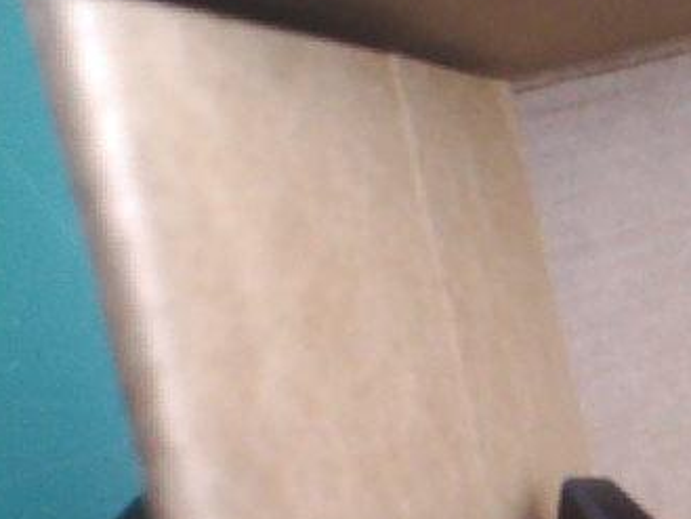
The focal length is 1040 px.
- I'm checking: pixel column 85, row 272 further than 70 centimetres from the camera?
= No.
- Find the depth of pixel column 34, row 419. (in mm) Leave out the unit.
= 298
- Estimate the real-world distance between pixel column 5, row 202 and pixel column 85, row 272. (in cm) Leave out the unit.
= 3.4
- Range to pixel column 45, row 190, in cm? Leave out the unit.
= 32.2
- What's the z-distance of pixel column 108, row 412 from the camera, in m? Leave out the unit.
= 0.300
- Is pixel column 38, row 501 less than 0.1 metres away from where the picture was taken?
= No.
